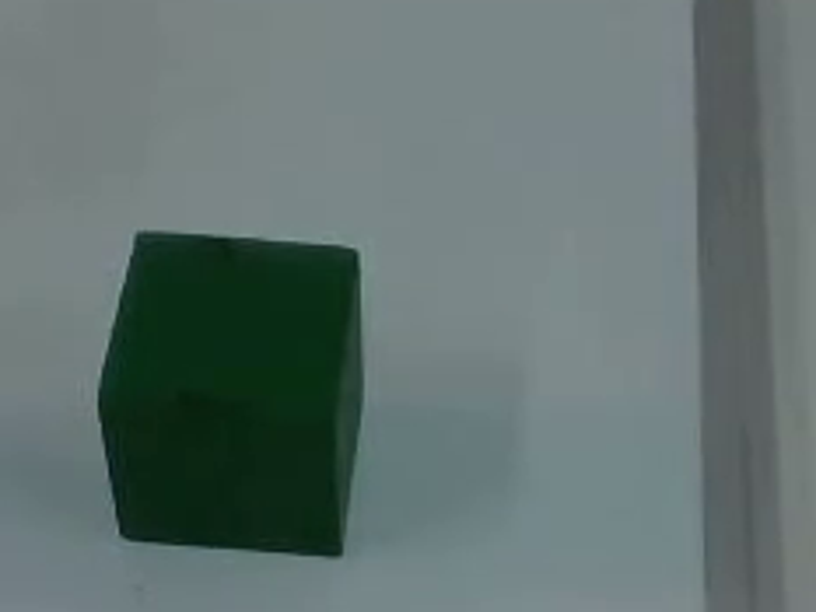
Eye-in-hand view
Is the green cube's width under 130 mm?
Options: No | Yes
Yes
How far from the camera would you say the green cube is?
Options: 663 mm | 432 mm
432 mm
